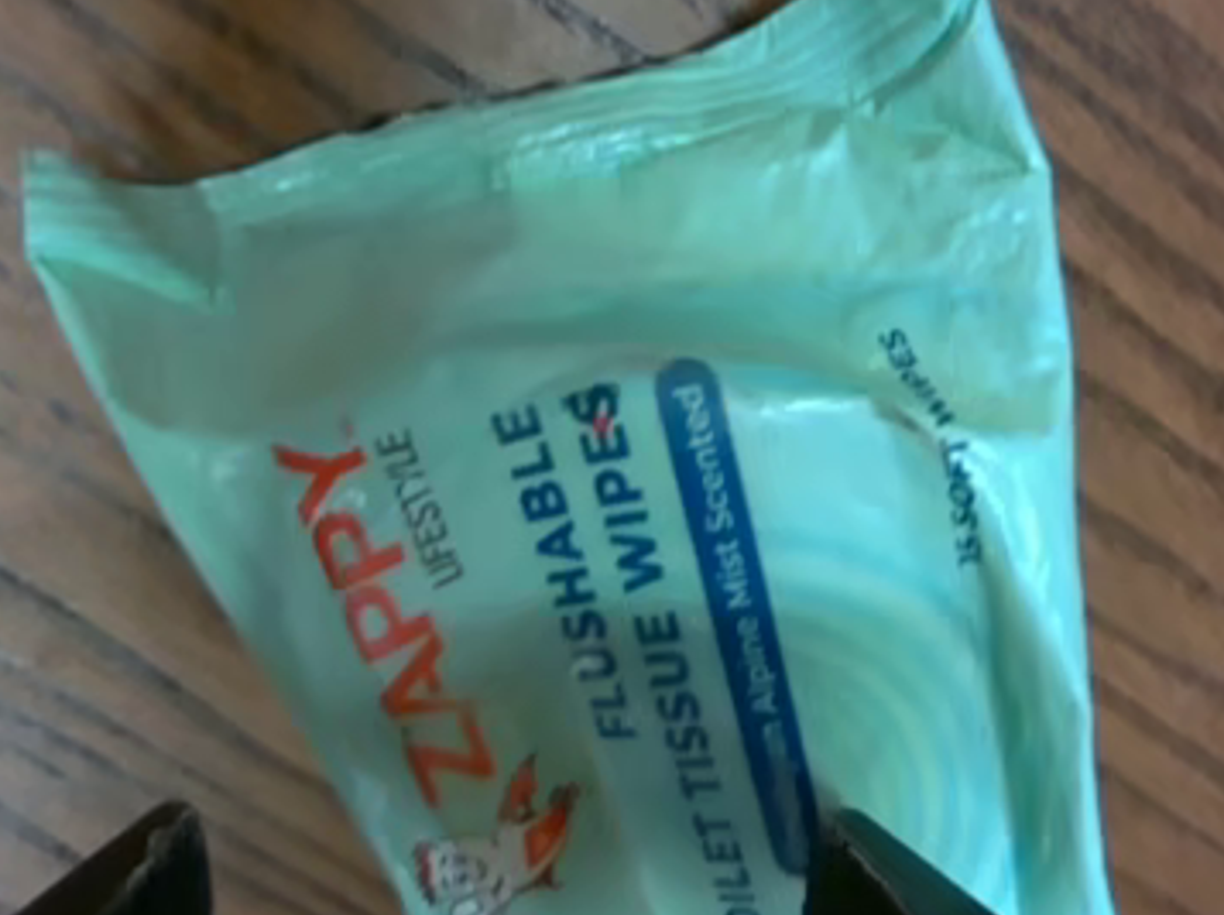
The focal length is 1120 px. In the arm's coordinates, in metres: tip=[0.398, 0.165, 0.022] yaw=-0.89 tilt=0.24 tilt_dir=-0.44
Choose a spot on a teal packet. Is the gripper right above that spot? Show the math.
Teal packet: pixel (584, 364)
Where the gripper would land: (476, 801)
Offset right in the picture ~ 0.009 m
Offset up in the picture ~ 0.040 m
Picture right, in the arm's axes = (cos(yaw), sin(yaw)) = (cos(-0.89), sin(-0.89)) = (0.629, -0.777)
Picture up, in the arm's axes = (-sin(yaw), cos(yaw)) = (0.777, 0.629)
Move = offset right * picture right + offset up * picture up = 0.009 * (0.629, -0.777) + 0.040 * (0.777, 0.629) = (0.037, 0.018) m
Goal = tip + move = (0.398, 0.165) + (0.037, 0.018) = (0.435, 0.183) m
Distance to move = sqrt(0.037**2 + 0.018**2) = 0.041 m
Lined up (within 0.02 m)? 0.041 >= 0.02, so no
